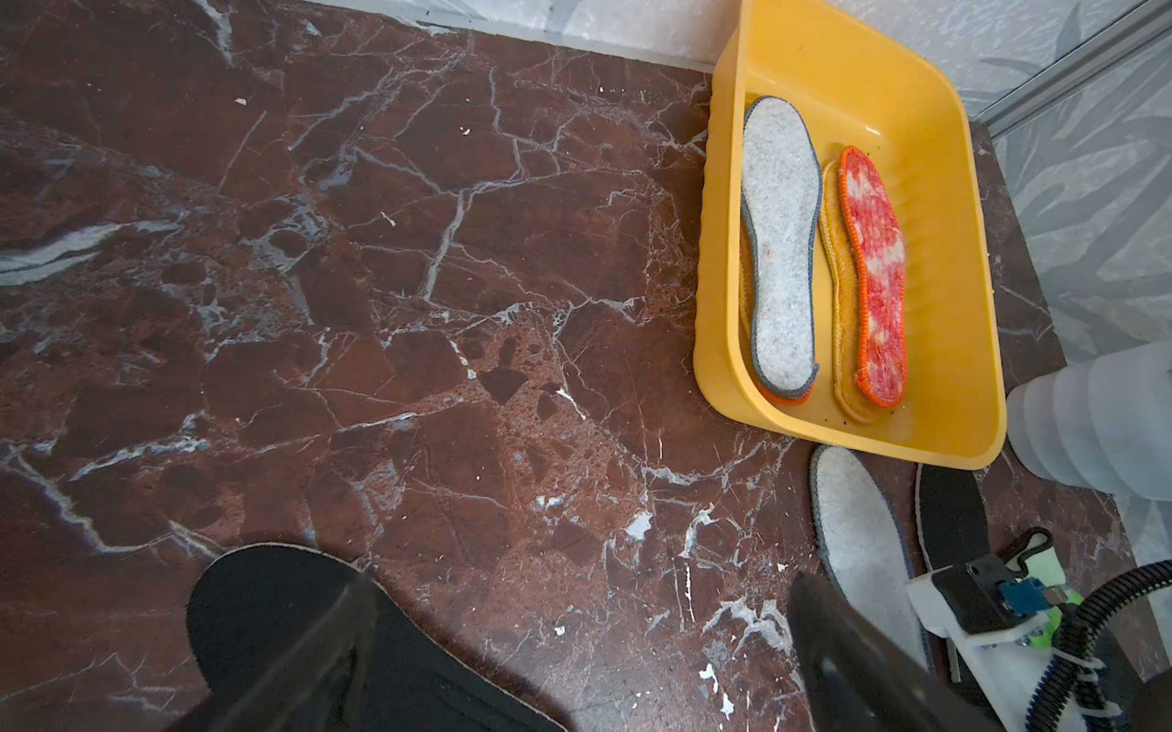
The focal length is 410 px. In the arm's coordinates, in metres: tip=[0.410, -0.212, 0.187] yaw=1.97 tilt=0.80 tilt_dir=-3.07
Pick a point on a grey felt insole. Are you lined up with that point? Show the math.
Grey felt insole: at (781, 242)
Spot straight below the gripper: (496, 530)
Error right in the image: about 0.208 m
Error up in the image: about 0.201 m
Image right, in the arm's axes = (cos(yaw), sin(yaw)) = (cos(1.97), sin(1.97)) = (-0.389, 0.921)
Image up, in the arm's axes = (-sin(yaw), cos(yaw)) = (-0.921, -0.389)
Move = error right * image right + error up * image up = 0.208 * (-0.389, 0.921) + 0.201 * (-0.921, -0.389) = (-0.266, 0.113) m
Goal = tip + move = (0.410, -0.212) + (-0.266, 0.113) = (0.144, -0.099) m
Length of the move = sqrt((-0.266)^2 + 0.113^2) = 0.289 m
Lined up (within 0.02 m)? 0.289 >= 0.02, so no
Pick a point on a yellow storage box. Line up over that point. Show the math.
Yellow storage box: at (857, 444)
Spot straight below the gripper: (496, 530)
Error right in the image: about 0.215 m
Error up in the image: about 0.048 m
Image right, in the arm's axes = (cos(yaw), sin(yaw)) = (cos(1.97), sin(1.97)) = (-0.389, 0.921)
Image up, in the arm's axes = (-sin(yaw), cos(yaw)) = (-0.921, -0.389)
Move = error right * image right + error up * image up = 0.215 * (-0.389, 0.921) + 0.048 * (-0.921, -0.389) = (-0.128, 0.179) m
Goal = tip + move = (0.410, -0.212) + (-0.128, 0.179) = (0.282, -0.033) m
Length of the move = sqrt((-0.128)^2 + 0.179^2) = 0.220 m
Lined up before moving (within 0.02 m)? 0.220 >= 0.02, so no
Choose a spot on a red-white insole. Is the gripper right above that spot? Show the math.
Red-white insole: at (875, 278)
Spot straight below the gripper: (496, 530)
Error right in the image: about 0.316 m
Error up in the image: about 0.191 m
Image right, in the arm's axes = (cos(yaw), sin(yaw)) = (cos(1.97), sin(1.97)) = (-0.389, 0.921)
Image up, in the arm's axes = (-sin(yaw), cos(yaw)) = (-0.921, -0.389)
Move = error right * image right + error up * image up = 0.316 * (-0.389, 0.921) + 0.191 * (-0.921, -0.389) = (-0.299, 0.217) m
Goal = tip + move = (0.410, -0.212) + (-0.299, 0.217) = (0.111, 0.005) m
Length of the move = sqrt((-0.299)^2 + 0.217^2) = 0.369 m
Lined up (within 0.02 m)? 0.369 >= 0.02, so no
